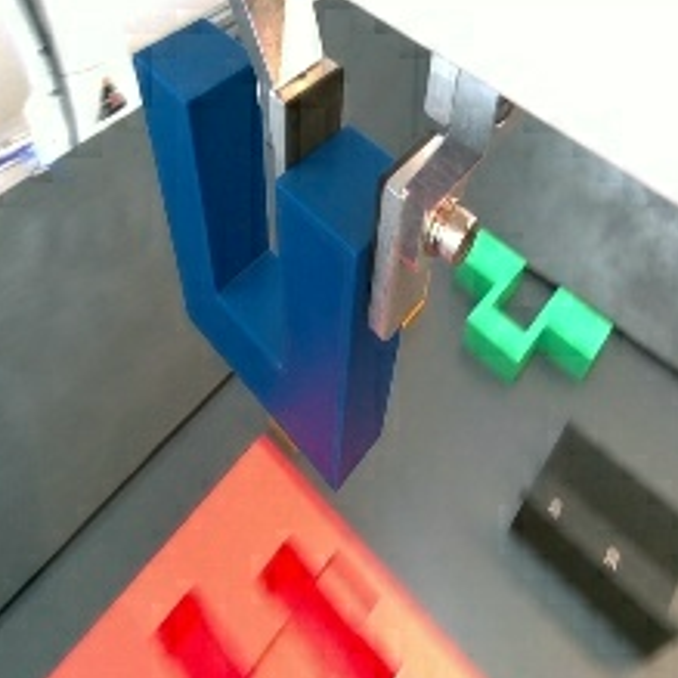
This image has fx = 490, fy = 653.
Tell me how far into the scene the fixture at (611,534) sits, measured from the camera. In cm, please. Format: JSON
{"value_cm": 41.9}
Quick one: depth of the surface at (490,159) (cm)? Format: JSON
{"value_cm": 59.7}
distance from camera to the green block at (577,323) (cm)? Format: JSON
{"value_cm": 50.7}
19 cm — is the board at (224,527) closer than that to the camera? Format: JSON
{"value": false}
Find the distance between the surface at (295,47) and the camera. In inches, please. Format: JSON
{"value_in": 5.3}
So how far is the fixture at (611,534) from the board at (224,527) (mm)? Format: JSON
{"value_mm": 326}
